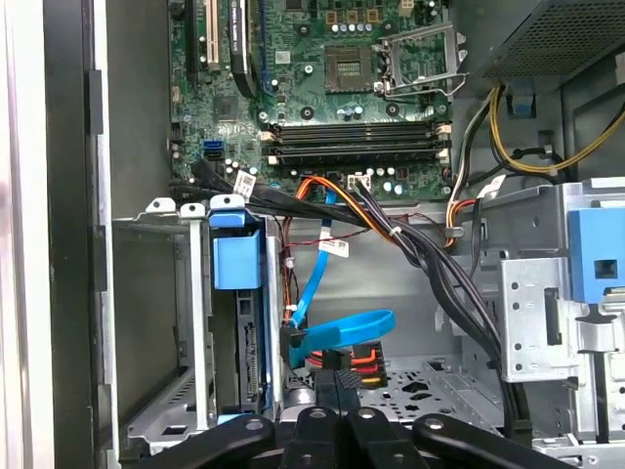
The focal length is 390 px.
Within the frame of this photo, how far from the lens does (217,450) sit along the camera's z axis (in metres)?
0.095

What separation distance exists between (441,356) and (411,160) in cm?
17.8

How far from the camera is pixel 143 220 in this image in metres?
0.207

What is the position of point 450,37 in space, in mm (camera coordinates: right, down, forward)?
(116, -167, 318)

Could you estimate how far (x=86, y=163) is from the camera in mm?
182

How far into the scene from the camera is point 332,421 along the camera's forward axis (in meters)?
0.109

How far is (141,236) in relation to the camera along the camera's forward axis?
274mm

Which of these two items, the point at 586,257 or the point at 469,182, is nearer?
the point at 586,257

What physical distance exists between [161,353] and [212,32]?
0.888 ft

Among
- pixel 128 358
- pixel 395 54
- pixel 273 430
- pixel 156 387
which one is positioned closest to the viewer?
pixel 273 430

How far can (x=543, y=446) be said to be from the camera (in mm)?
186

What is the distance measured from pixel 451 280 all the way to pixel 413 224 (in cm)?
9.4

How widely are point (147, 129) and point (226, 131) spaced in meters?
0.075

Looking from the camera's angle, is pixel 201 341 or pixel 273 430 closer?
pixel 273 430

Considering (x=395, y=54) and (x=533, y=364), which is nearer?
(x=533, y=364)

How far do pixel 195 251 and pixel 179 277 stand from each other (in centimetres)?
16.3

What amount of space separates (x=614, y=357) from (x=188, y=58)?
14.44 inches

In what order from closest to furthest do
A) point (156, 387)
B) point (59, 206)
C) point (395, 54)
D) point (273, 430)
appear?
point (273, 430) → point (59, 206) → point (156, 387) → point (395, 54)

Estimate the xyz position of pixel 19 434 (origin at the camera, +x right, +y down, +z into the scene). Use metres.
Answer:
(-0.267, 0.179, 0.351)

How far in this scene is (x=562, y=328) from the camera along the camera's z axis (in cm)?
19.1

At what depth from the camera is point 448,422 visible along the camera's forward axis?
109 millimetres

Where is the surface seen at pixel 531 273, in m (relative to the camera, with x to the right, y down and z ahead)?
(0.110, 0.017, 0.191)

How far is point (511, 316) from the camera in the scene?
7.50 inches
